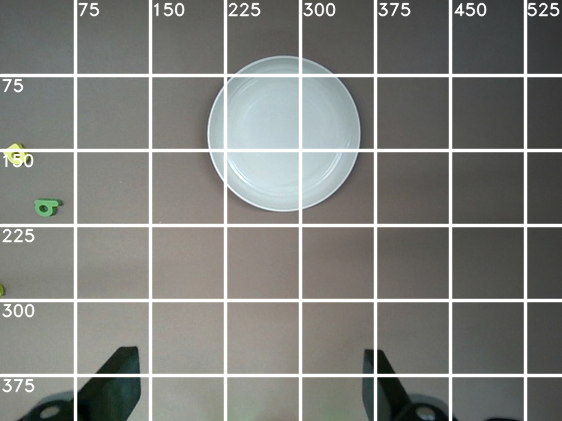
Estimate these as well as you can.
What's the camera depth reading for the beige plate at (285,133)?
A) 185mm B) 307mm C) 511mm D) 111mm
C)
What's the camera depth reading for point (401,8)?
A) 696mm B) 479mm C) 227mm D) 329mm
B)
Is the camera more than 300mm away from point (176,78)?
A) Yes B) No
A)
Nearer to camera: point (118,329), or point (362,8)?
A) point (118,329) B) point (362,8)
B)
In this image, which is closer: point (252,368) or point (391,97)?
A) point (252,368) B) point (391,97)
B)
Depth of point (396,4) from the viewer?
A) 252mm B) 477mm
B)
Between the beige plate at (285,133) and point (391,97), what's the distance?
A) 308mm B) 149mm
B)
